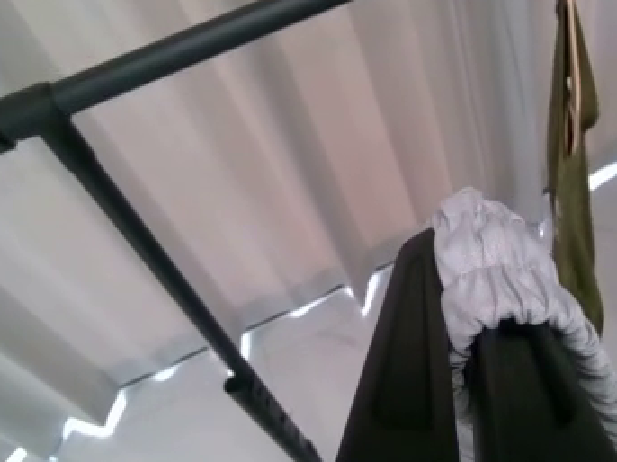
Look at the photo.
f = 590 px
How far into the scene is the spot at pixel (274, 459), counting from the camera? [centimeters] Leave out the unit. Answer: 145.0
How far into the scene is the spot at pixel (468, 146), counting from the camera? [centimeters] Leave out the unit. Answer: 150.0
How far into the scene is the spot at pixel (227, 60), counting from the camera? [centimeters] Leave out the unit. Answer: 122.7
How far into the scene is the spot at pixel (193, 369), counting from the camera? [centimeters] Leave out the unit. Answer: 175.7
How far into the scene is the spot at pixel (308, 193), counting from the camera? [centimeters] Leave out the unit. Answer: 145.7
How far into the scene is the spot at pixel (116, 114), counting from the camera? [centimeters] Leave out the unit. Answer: 126.2
